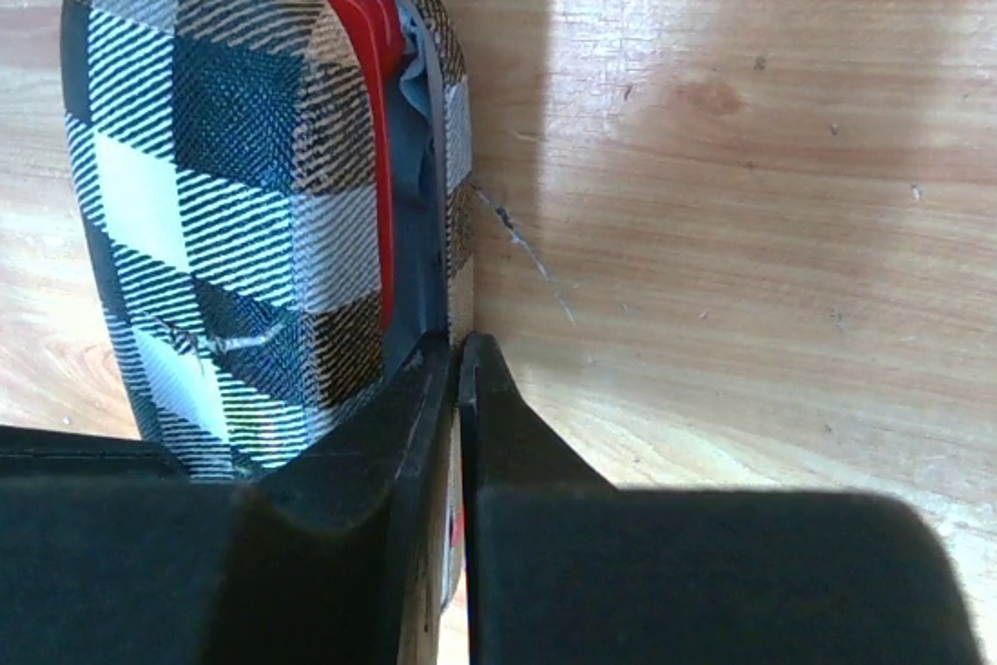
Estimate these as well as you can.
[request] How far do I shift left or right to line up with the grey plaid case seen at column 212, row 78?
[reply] Left: 2.8 centimeters.
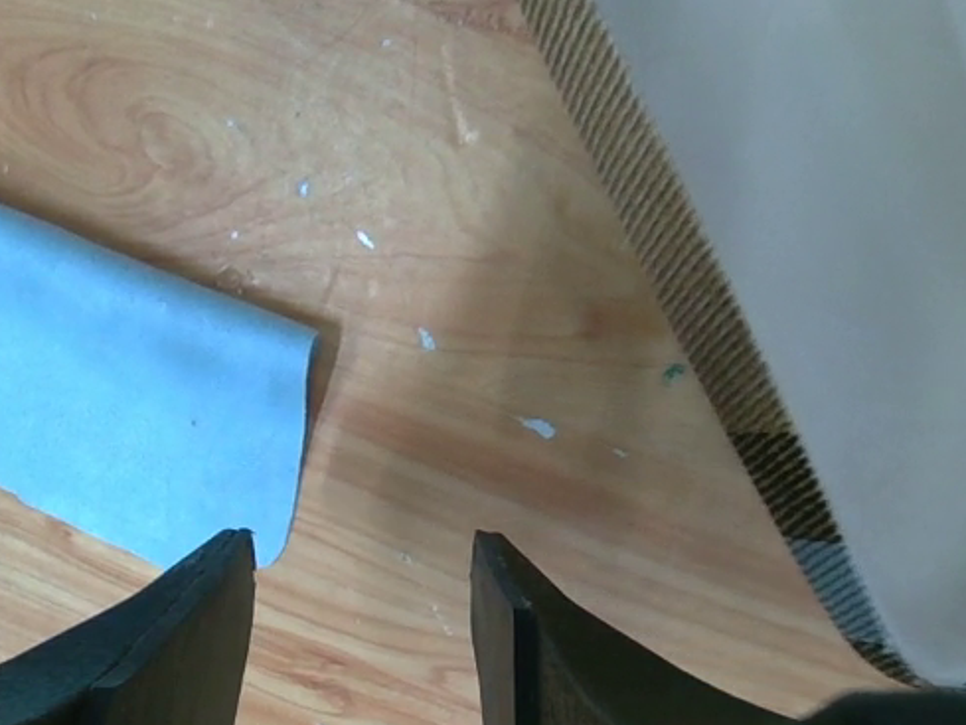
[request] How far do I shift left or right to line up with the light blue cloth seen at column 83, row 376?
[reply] Left: 5.8 centimeters.
